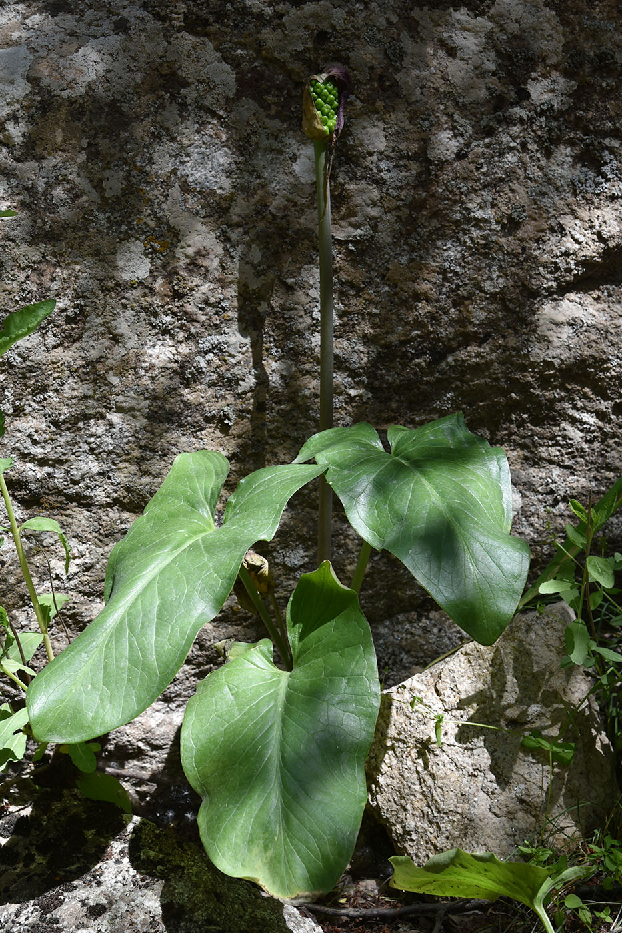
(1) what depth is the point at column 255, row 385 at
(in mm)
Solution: Estimated at 597 millimetres.
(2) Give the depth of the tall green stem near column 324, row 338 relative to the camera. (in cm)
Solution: It's about 55.0 centimetres away.
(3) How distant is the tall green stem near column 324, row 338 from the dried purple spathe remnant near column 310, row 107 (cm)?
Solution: Estimated: 13.8 centimetres.
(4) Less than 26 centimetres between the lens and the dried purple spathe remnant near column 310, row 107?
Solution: No.
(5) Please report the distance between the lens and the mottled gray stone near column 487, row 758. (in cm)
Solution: 53.6 centimetres, roughly.
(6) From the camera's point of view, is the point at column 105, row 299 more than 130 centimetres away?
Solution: No.
